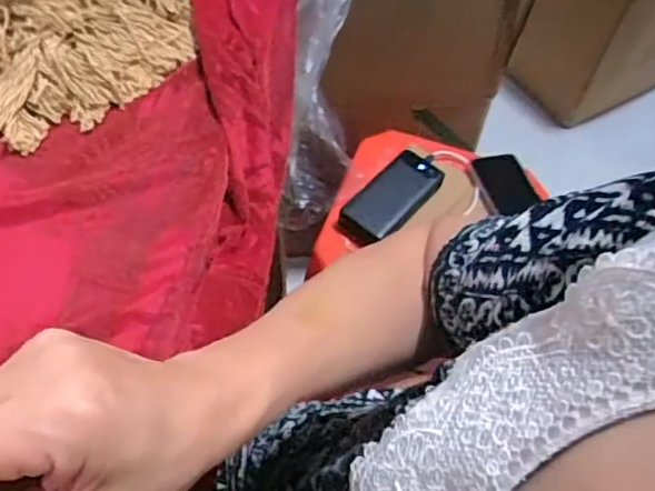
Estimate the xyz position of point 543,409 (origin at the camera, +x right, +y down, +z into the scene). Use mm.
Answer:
(87, 66, 254)

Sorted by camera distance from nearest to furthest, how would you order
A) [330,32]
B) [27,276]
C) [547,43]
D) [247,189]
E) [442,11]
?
[27,276], [247,189], [330,32], [442,11], [547,43]

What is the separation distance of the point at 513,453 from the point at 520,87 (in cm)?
142.3

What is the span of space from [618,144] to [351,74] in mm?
1227

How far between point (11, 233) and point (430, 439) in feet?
1.030

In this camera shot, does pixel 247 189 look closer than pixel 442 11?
Yes

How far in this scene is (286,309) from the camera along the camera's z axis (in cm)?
35.9

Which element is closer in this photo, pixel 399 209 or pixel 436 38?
pixel 399 209

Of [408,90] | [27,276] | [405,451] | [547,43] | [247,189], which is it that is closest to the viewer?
[405,451]

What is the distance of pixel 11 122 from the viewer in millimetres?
474

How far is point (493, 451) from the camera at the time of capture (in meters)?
0.261

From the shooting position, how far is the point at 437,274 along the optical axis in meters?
0.370

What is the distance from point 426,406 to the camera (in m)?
0.311

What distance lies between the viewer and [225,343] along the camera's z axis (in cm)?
31.5

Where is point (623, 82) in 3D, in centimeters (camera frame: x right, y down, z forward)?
(77.7, -42.8, 165.8)

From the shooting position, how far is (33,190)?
45.7 cm

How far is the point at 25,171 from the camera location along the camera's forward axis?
1.528ft

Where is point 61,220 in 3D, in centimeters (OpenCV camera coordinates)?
(-18.6, -1.8, 44.3)

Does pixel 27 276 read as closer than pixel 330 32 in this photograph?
Yes

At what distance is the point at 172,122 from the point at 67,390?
315 mm

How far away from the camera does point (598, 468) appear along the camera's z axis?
228 mm

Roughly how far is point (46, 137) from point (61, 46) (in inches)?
3.03

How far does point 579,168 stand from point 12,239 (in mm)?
1724
